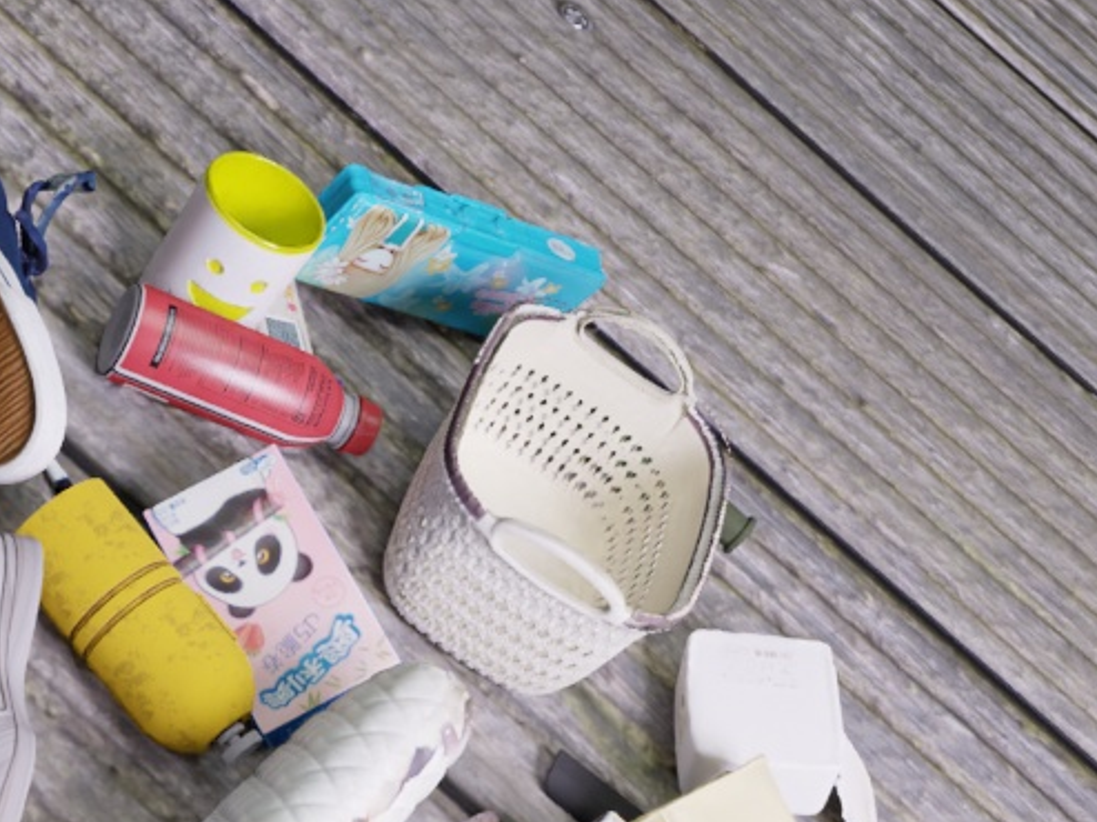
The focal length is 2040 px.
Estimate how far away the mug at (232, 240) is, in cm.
127.5
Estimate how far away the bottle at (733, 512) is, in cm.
140.5
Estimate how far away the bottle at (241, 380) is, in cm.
125.0
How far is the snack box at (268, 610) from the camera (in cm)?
114.2
